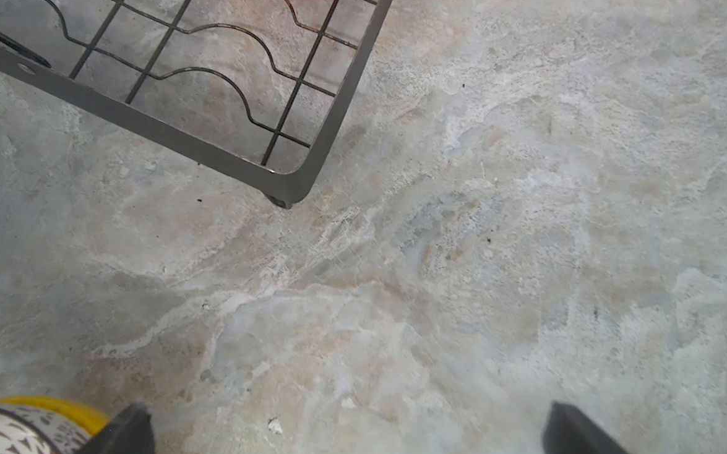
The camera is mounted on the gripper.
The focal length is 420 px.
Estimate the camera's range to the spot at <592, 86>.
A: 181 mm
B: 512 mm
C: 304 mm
C
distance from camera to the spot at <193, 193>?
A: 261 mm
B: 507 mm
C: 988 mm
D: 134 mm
A
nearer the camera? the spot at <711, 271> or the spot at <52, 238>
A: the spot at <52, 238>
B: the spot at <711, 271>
A
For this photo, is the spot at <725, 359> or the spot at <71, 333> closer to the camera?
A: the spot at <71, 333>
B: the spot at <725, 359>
A
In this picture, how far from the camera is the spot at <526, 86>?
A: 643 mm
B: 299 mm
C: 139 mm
B
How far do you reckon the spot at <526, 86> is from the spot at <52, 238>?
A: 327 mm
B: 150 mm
A
